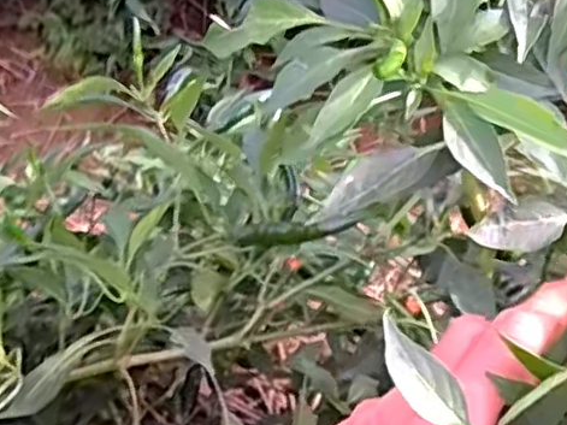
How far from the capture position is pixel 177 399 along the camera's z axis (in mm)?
537

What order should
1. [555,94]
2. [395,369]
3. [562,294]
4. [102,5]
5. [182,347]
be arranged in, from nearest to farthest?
[395,369], [562,294], [555,94], [182,347], [102,5]

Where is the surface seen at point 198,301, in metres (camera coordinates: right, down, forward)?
(-0.048, 0.051, 0.450)

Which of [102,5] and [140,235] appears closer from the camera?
[140,235]

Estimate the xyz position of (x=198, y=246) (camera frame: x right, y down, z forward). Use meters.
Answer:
(-0.049, 0.019, 0.451)

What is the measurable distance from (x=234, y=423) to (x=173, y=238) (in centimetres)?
10.9

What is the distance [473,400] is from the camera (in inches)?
9.84

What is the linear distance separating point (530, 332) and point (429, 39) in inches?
4.52

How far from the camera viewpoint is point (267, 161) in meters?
0.446

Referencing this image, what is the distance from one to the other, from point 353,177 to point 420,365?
9.3 centimetres

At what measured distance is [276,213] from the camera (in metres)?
0.457

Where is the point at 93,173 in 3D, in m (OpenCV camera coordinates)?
(-0.189, -0.039, 0.784)

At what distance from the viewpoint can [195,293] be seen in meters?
0.449

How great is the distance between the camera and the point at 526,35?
0.941 ft

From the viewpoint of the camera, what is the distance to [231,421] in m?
0.443

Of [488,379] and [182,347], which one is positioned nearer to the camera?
[488,379]

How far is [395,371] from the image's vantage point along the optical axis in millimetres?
240

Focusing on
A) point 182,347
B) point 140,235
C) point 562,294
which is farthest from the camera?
point 182,347

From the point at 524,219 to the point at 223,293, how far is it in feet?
0.660

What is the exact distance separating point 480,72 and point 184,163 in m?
0.188

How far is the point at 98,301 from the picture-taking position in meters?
0.452

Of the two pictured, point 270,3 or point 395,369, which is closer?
point 395,369
